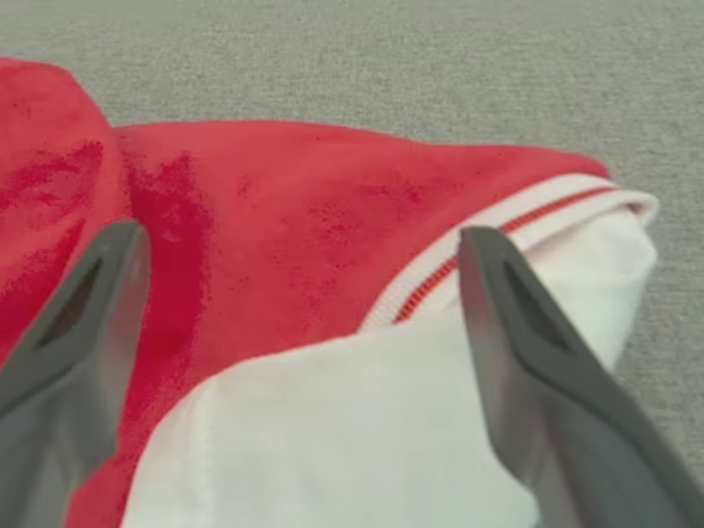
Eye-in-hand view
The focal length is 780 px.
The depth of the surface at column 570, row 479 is 77 millimetres.
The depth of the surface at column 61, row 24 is 309 millimetres.
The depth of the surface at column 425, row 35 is 293 millimetres.
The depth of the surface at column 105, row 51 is 286 millimetres.
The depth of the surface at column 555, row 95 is 259 millimetres.
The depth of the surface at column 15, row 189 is 193 millimetres.
